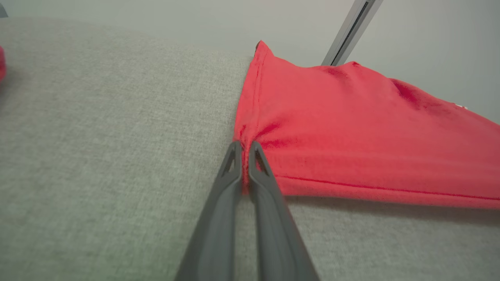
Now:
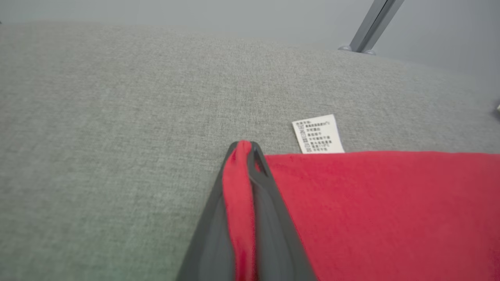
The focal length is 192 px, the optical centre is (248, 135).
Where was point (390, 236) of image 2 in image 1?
[296, 142]
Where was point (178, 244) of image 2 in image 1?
[166, 132]
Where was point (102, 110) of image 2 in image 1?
[119, 70]
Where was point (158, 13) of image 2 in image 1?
[156, 33]
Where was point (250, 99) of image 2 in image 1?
[222, 77]
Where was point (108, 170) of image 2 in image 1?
[123, 97]
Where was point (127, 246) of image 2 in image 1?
[134, 129]
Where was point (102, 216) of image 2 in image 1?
[118, 116]
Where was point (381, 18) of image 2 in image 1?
[338, 52]
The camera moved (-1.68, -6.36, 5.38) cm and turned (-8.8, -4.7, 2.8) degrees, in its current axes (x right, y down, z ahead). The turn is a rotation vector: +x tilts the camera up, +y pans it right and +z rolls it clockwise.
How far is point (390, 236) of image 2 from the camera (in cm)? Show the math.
Match in image 1: (296, 142)
Lens distortion: small
With the camera's turn undone = (296, 142) rotated by (8.8, 4.7, -2.8) degrees = (313, 109)
Disparity in y = 109 − 236 = -127 px
Pixels from centre = 109 − 135 = -26 px
Depth = (focal length × move down − pixels from centre × move ahead) / disparity = (192 × (-6.36) − (-26) × 5.38) / (-127) = (-1221.12 − (-139.88)) / (-127) = -1081.24 / (-127) = 8.5 cm
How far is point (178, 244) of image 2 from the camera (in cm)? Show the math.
Match in image 1: (166, 132)
Lens distortion: small
With the camera's turn undone = (166, 132) rotated by (8.8, 4.7, -2.8) degrees = (182, 106)
Disparity in y = 106 − 244 = -138 px
Pixels from centre = 106 − 135 = -29 px
Depth = (focal length × move down − pixels from centre × move ahead) / disparity = (192 × (-6.36) − (-29) × 5.38) / (-138) = (-1221.12 − (-156.02)) / (-138) = -1065.1 / (-138) = 7.7 cm
